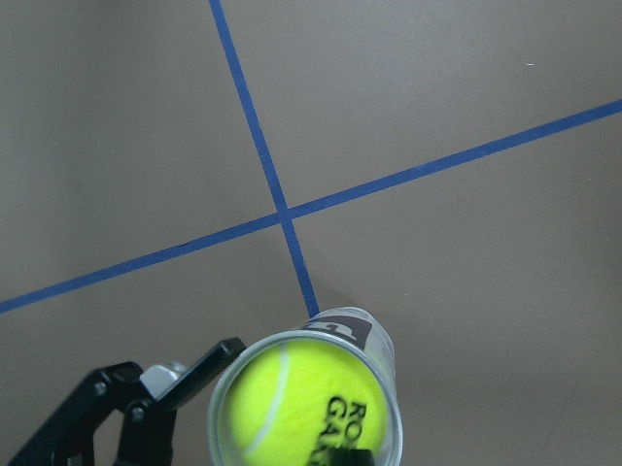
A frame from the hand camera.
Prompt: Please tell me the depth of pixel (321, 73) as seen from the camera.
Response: I'd estimate 40 cm.

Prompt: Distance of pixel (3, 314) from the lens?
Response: It's 42 cm away.

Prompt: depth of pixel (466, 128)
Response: Its depth is about 38 cm.

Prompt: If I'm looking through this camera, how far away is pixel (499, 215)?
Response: It's roughly 38 cm from the lens.

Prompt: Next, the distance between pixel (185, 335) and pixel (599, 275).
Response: About 35 cm.

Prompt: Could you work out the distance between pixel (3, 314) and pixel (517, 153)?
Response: Approximately 49 cm.

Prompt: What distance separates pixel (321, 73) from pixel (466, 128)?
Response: Around 14 cm.

